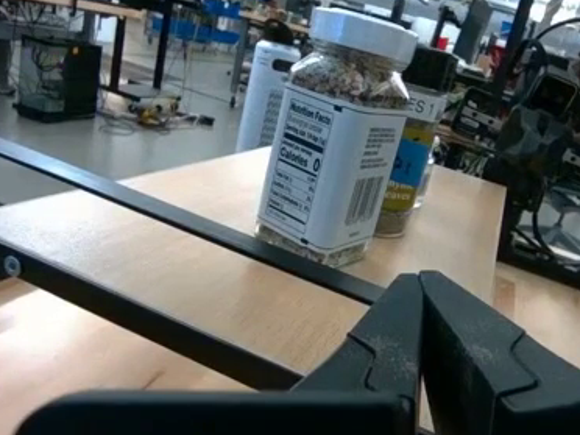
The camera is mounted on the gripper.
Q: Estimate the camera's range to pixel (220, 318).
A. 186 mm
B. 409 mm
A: A. 186 mm
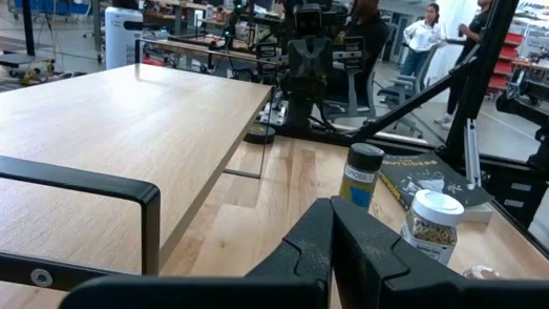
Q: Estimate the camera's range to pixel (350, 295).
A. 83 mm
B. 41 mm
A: A. 83 mm
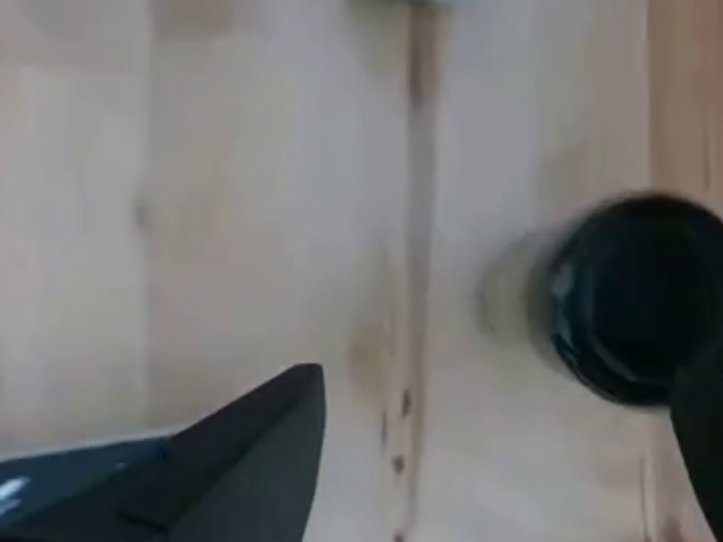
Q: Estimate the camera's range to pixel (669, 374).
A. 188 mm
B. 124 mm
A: B. 124 mm
